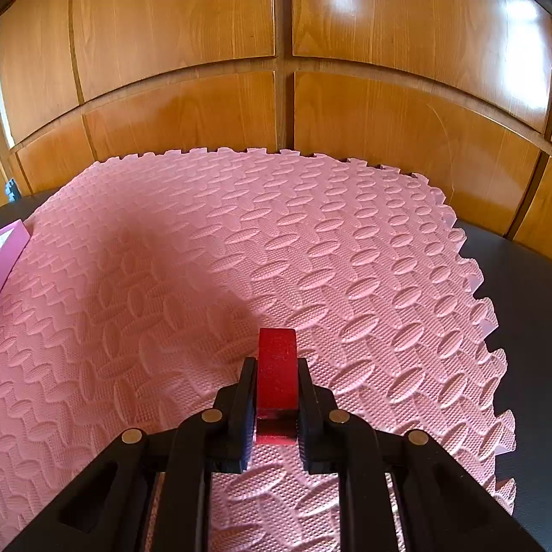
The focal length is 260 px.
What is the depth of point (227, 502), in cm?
8.7
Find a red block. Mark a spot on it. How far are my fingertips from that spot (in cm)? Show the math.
Where the fingertips would meet: pixel (277, 368), depth ≈ 12.9 cm
Red block: pixel (277, 363), depth ≈ 10.0 cm
Ahead = object depth - fingertip depth = 10.0 - 12.9 = -2.9 cm
Right of the fingertips ≈ 0.0 cm
Down from the fingertips ≈ -1.1 cm
Straight-line distance = √(ahead² + right² + down²) = √((-2.9)² + 0.0² + (-1.1)²) = 3.1 cm
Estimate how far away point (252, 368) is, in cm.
10.3
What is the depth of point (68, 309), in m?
0.153
